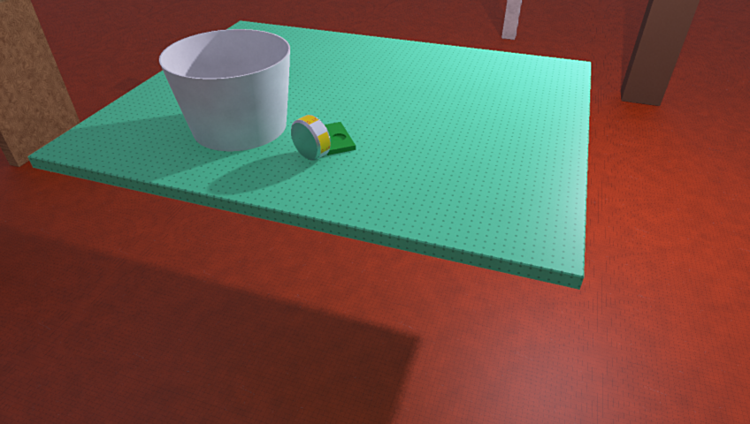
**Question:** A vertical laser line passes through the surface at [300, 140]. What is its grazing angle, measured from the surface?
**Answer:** 0°

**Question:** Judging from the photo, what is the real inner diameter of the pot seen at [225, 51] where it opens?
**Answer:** 24.8 cm

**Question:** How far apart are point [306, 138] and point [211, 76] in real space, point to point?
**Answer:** 32.4 cm

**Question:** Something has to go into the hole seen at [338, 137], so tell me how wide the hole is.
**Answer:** 3.0 cm

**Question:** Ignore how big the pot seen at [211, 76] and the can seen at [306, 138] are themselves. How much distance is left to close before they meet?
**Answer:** 5.5 cm

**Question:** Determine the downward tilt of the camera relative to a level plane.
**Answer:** 39°

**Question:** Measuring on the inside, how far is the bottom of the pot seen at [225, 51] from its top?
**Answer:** 16.5 cm

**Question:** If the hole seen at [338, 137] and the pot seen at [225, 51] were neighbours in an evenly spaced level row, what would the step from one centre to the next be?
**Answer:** 23.0 cm

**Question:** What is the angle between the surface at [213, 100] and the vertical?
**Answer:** 9°

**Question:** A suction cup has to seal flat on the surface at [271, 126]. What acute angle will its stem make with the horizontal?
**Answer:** 10°

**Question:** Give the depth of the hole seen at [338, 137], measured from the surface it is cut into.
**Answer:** 0.5 cm

